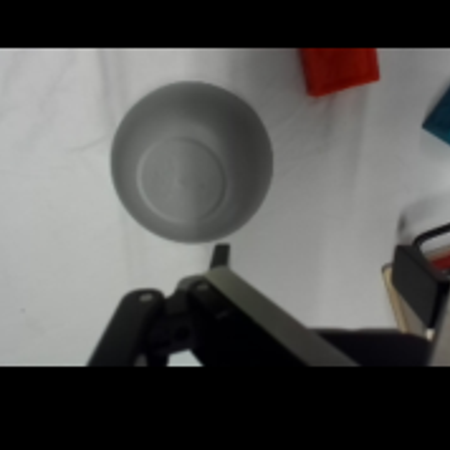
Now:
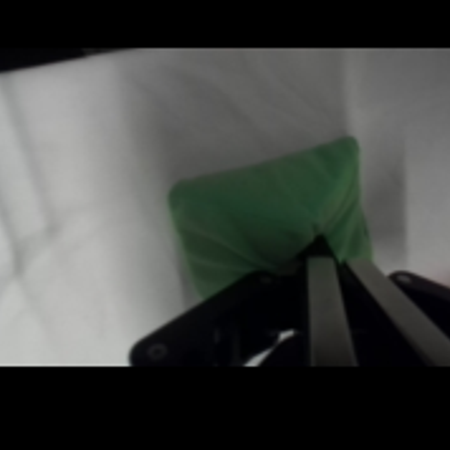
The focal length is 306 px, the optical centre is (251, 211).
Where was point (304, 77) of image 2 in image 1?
out of view
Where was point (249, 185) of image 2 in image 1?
out of view
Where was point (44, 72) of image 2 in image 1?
out of view
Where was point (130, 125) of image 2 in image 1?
out of view
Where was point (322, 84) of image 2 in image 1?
out of view
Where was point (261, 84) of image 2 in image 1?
out of view
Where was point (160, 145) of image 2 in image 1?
out of view
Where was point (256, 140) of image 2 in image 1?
out of view
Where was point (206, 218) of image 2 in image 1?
out of view
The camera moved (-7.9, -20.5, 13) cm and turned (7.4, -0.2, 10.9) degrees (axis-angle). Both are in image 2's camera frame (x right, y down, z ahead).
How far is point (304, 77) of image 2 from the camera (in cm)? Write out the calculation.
Match in image 1: out of view, so can't triangulate
Depth ≈ 15.6 cm
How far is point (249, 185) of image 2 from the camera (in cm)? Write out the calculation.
Match in image 1: out of view, so can't triangulate
Depth ≈ 15.6 cm
